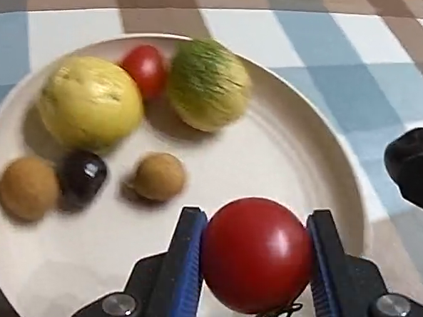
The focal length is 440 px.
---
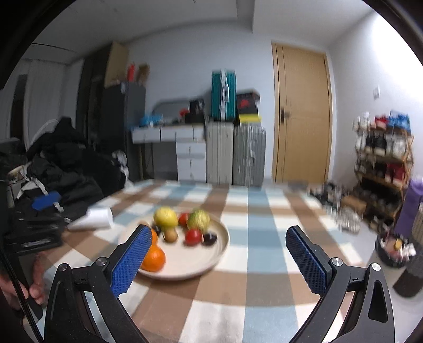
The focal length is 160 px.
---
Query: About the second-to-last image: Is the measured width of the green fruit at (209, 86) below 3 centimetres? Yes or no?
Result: no
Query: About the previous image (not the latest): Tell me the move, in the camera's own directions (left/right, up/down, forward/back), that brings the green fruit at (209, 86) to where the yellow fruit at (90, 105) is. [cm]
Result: left: 5.4 centimetres, down: 1.1 centimetres, back: 4.1 centimetres
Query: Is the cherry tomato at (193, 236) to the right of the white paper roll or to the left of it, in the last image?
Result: right
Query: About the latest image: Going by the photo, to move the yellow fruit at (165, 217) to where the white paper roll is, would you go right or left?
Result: left
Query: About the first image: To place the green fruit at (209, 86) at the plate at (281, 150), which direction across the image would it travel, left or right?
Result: right
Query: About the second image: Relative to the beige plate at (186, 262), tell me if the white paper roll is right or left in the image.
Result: left
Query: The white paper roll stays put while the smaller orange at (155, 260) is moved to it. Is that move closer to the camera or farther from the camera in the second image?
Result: farther
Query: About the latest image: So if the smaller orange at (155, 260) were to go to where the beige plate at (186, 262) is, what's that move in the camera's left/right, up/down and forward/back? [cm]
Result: right: 3.6 centimetres, down: 1.6 centimetres, forward: 3.2 centimetres
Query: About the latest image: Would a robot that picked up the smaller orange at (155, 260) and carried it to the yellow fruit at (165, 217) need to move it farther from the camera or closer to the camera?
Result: farther
